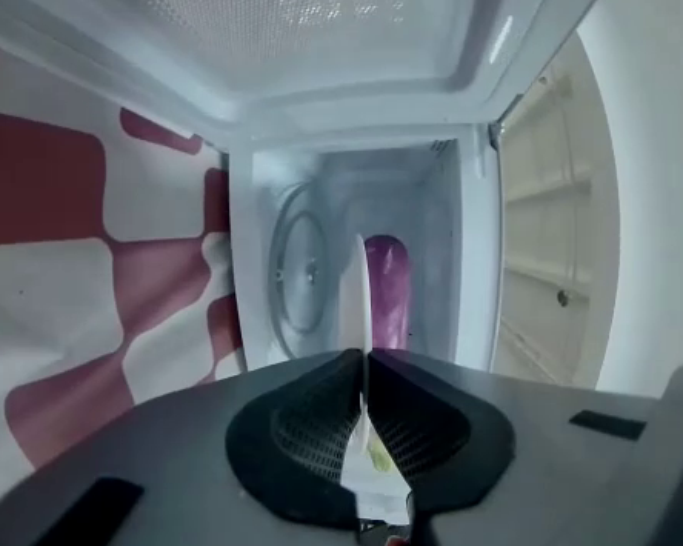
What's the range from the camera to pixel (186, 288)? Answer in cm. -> 17.6 centimeters
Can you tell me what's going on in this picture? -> A black-and-grey gripper holds a thin white item in front of an open white microwave-like box that has a shiny purple object inside.
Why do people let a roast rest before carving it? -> So it keeps its juices
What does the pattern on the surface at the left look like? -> It has a checkered pattern of dark red and white squares with rounded corners.
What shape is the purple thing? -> Long with a rounded end
